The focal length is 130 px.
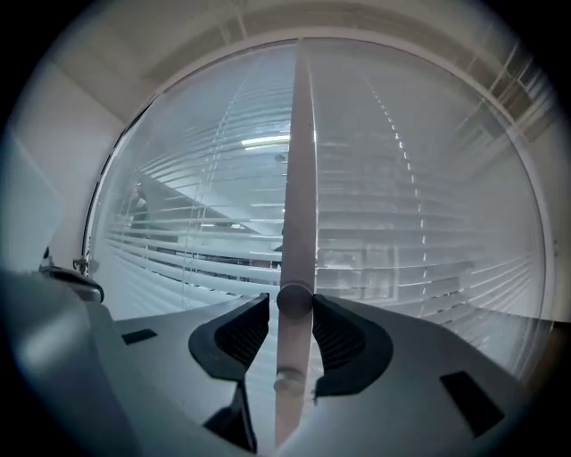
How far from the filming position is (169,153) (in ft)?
0.732

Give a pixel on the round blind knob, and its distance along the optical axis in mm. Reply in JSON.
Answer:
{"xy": [293, 300], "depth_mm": 101}

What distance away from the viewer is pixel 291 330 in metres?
0.098

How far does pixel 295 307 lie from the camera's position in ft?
0.330

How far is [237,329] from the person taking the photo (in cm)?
6.4

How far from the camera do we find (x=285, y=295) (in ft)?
0.336

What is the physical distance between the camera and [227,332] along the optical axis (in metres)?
0.057

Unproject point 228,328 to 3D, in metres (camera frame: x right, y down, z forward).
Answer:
(-0.031, 0.054, 0.058)

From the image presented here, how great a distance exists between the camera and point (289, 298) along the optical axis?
0.102m

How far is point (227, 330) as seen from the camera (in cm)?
5.7
